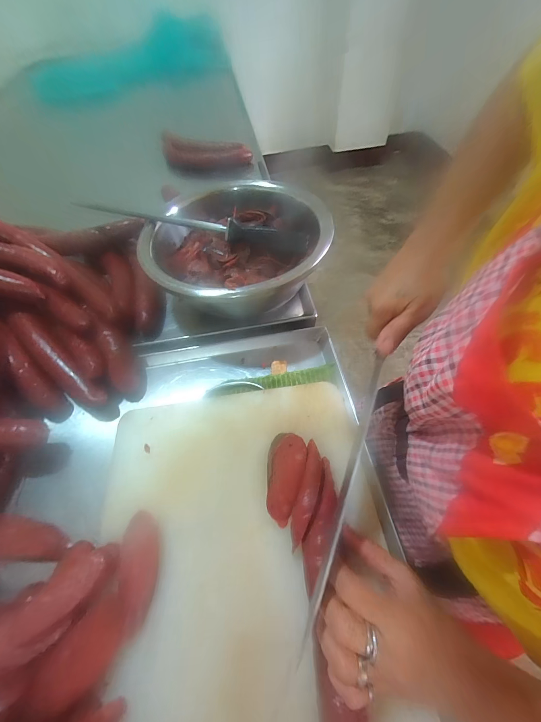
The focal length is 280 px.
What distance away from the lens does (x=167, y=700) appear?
233 millimetres

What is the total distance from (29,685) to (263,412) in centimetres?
28.9

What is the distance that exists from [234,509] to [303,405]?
0.14m

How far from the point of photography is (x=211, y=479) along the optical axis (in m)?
0.32

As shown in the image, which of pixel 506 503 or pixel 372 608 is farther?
pixel 372 608

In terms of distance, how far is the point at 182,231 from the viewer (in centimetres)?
48.8

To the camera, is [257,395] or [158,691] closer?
[158,691]

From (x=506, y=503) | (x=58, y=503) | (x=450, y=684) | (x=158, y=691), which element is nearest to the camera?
(x=506, y=503)

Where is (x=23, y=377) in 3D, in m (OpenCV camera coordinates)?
(-0.332, 0.022, 0.379)

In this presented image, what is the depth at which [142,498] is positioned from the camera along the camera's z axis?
12.27 inches

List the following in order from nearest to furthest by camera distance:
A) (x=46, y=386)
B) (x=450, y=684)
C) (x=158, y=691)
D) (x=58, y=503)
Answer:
(x=450, y=684) → (x=158, y=691) → (x=58, y=503) → (x=46, y=386)

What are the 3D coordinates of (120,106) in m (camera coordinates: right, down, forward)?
(-0.283, -0.481, 0.533)

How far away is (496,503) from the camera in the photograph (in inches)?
6.34

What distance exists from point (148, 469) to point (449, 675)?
31.2cm

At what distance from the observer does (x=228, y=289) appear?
354mm

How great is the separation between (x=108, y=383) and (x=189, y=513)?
0.677ft

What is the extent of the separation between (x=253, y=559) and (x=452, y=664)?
0.17 m

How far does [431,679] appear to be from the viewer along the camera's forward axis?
19.5 cm

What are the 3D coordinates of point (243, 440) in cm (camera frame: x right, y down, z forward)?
(-3.2, 9.7, 34.1)

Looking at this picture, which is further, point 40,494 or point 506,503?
point 40,494

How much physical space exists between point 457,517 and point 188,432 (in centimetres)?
27.8

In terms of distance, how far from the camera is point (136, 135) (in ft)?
2.18

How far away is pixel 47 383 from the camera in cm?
38.6
